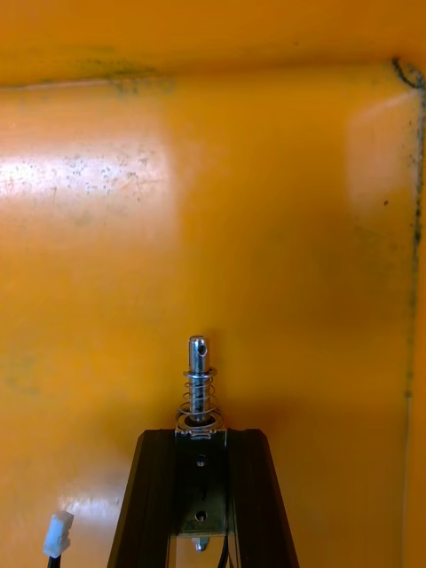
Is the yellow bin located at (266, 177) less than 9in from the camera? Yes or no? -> Yes.
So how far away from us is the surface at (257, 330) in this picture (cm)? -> 10.4cm from the camera.
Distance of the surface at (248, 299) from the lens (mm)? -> About 102mm.
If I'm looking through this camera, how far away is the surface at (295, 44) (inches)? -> I'd say 3.2in.
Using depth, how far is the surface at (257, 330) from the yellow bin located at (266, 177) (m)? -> Roughly 0.044m in a straight line.
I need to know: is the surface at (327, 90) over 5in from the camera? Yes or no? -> No.
